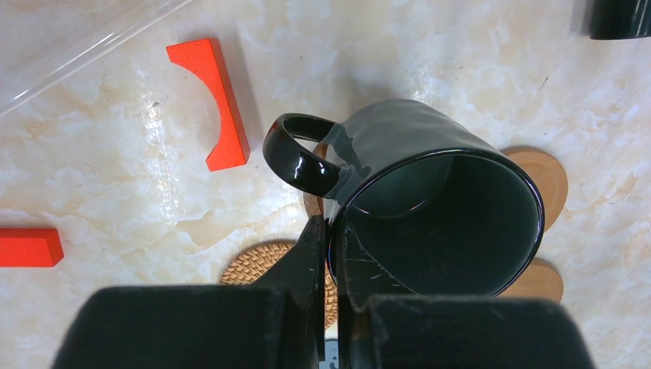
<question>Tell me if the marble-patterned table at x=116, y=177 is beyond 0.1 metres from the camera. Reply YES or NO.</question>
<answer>YES.</answer>
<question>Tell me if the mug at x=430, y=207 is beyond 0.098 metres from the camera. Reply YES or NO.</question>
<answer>YES.</answer>
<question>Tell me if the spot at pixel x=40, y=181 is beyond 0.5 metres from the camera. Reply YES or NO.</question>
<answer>NO.</answer>
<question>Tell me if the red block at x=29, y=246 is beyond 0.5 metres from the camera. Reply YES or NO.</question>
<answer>NO.</answer>
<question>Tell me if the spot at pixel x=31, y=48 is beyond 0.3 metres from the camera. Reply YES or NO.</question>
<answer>NO.</answer>
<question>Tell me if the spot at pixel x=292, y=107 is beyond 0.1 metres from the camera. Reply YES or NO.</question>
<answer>YES.</answer>
